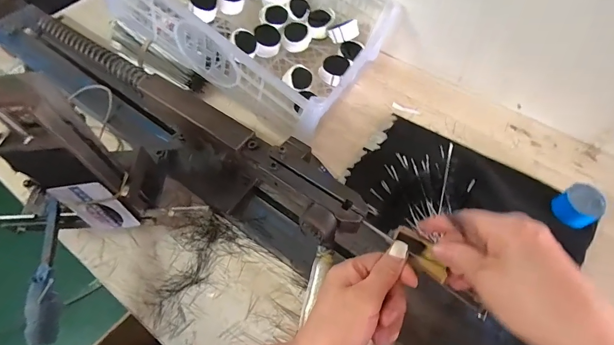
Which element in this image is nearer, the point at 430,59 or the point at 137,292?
the point at 137,292

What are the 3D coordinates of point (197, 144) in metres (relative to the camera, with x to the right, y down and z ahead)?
(-0.155, -0.039, 0.476)

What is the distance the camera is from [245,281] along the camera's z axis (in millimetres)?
439

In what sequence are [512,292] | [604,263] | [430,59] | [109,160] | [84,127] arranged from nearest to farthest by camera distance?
[512,292] < [84,127] < [109,160] < [604,263] < [430,59]

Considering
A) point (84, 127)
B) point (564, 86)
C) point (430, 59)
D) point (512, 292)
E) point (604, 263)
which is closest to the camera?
point (512, 292)

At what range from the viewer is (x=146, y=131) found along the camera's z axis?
512mm

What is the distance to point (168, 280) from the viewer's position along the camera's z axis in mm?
441

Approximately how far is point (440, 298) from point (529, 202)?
211 millimetres

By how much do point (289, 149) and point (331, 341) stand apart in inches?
7.21

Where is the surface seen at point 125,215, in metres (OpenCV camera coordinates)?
(-0.205, 0.049, 0.383)

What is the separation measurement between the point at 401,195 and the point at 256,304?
23.0cm

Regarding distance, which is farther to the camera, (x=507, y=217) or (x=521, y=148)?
(x=521, y=148)

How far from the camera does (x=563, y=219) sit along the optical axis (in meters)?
0.447

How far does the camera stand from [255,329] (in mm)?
407

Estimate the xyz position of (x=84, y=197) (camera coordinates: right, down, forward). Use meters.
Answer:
(-0.228, 0.026, 0.347)

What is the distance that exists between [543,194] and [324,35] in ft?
1.426

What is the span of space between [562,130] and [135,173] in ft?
2.069

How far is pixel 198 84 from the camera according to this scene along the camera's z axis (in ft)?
1.927

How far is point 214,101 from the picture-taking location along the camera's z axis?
59.8cm

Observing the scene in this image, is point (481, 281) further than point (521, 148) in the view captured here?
No

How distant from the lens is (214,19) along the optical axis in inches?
22.82

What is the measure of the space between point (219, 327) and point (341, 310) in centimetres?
21.9

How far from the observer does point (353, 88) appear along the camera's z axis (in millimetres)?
602
